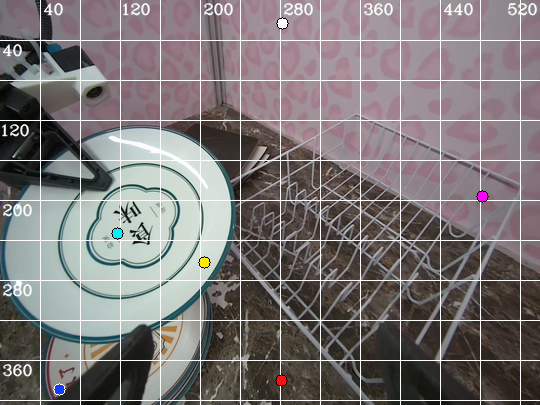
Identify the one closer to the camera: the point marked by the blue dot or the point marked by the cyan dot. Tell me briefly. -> The closer one is the point marked by the cyan dot.
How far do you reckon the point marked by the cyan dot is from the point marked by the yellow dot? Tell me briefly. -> It comes to 9.2 cm.
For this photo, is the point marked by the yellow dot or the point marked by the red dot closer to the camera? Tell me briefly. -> Should be the point marked by the yellow dot.
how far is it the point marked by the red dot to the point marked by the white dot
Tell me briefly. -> Roughly 70.9 cm in a straight line.
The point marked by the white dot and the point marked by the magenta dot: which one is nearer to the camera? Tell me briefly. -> The point marked by the magenta dot.
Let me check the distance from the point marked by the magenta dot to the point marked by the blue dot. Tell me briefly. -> Around 72.8 cm, point to point.
